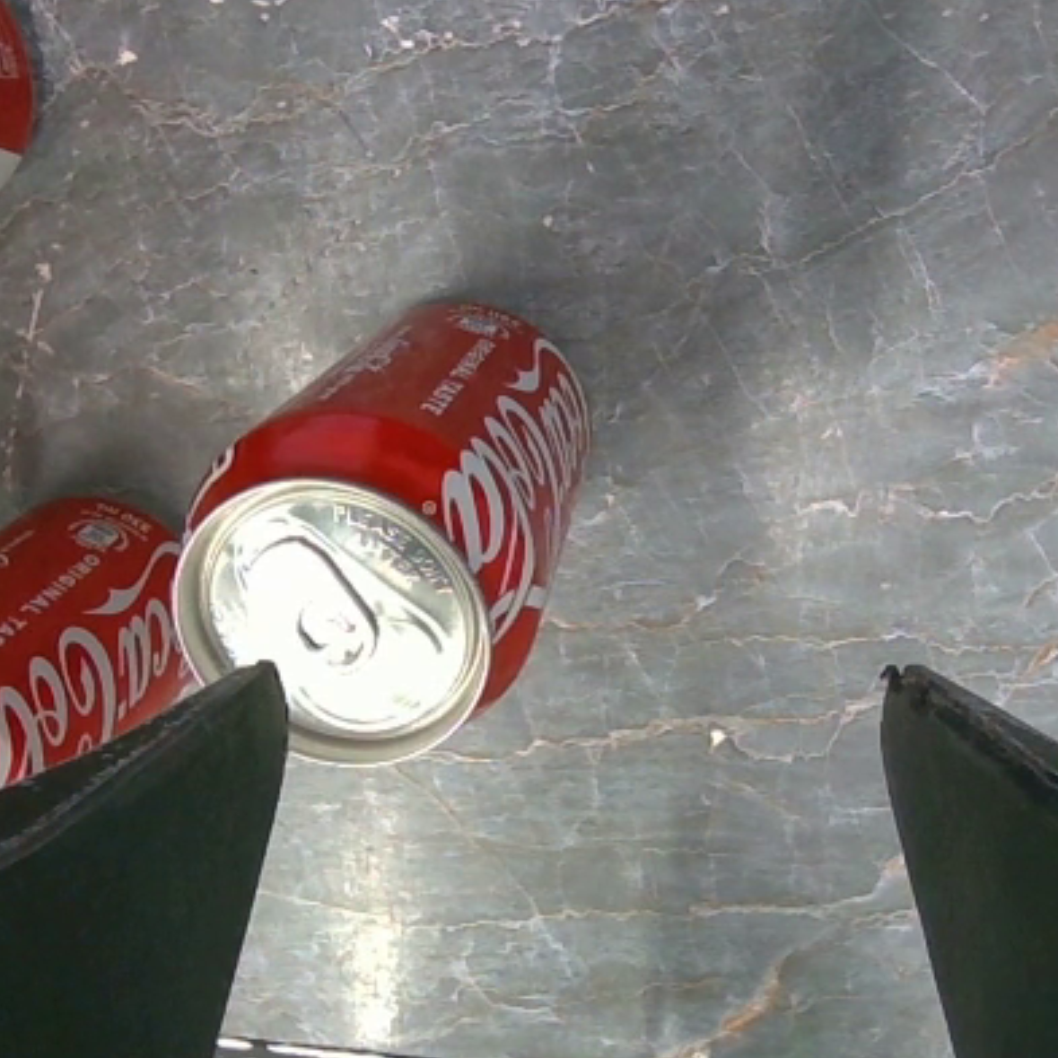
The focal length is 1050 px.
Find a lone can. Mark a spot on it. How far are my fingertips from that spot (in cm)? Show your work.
Where the fingertips would meet: at (578, 701), depth ≈ 14.9 cm
Lone can: at (391, 539), depth ≈ 16.6 cm
Ahead = object depth - fingertip depth = 16.6 - 14.9 = 1.7 cm
Right of the fingertips ≈ -3.0 cm
Down from the fingertips ≈ -2.4 cm
Total distance = √(ahead² + right² + down²) = √(1.7² + (-3.0)² + (-2.4)²) = 4.2 cm
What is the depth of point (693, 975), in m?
0.355
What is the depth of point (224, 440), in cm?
28.6
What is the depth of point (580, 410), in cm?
25.4
